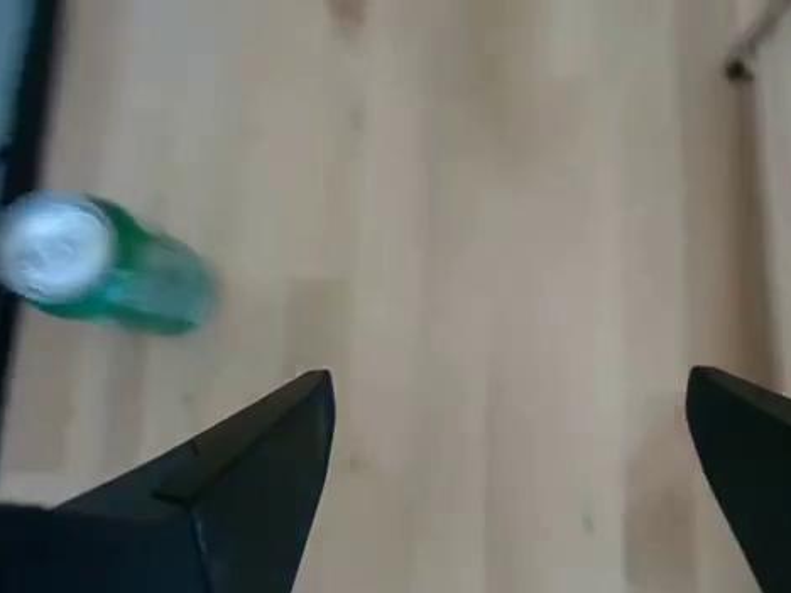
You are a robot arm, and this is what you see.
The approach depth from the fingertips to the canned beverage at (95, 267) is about 6 in.
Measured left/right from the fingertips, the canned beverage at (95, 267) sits 7 in left.
